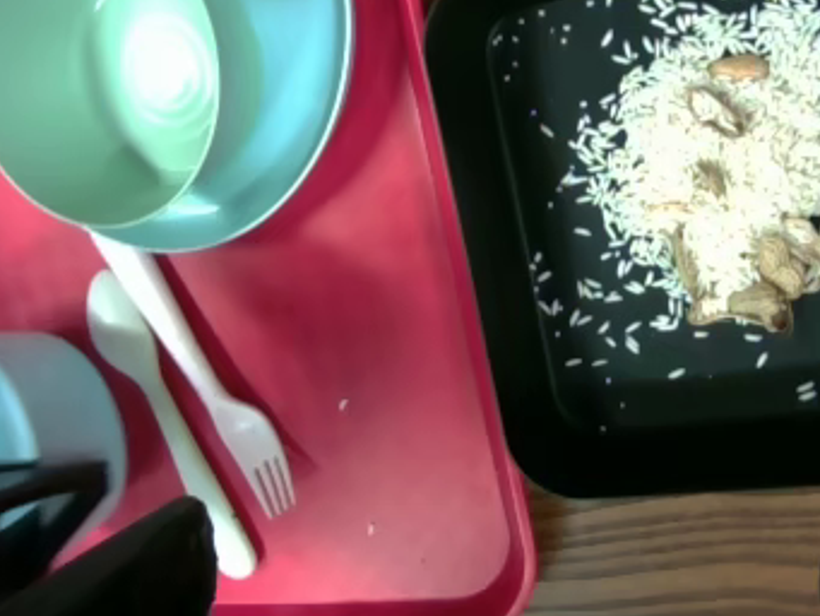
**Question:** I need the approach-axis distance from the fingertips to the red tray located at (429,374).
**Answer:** About 20.3 centimeters, forward only.

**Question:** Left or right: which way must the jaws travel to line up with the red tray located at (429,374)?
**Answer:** left

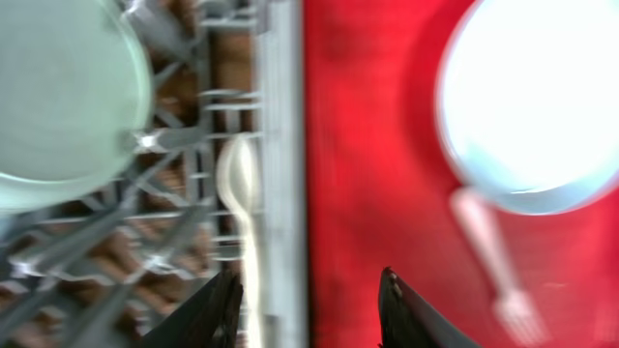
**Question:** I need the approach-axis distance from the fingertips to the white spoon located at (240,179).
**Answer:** About 12.4 centimeters, forward only.

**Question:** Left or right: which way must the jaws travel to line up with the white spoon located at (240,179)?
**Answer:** left

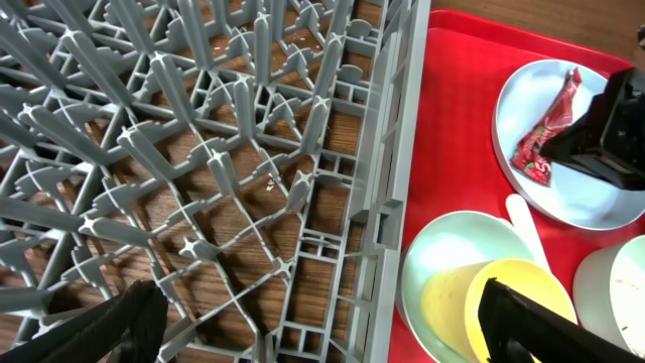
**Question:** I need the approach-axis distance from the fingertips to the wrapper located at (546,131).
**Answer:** About 24.4 centimeters, forward only.

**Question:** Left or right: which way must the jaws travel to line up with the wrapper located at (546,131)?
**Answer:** right

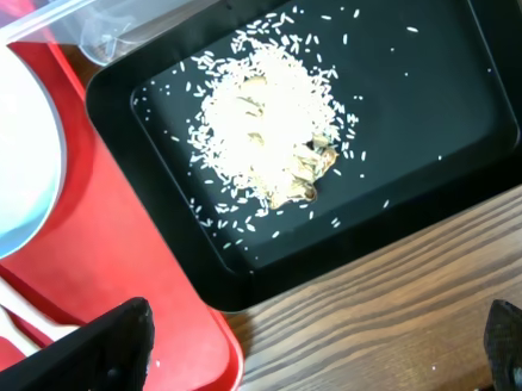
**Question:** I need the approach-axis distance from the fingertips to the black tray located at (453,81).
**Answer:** About 20.5 centimeters, forward only.

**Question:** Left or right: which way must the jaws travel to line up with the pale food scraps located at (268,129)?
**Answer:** left

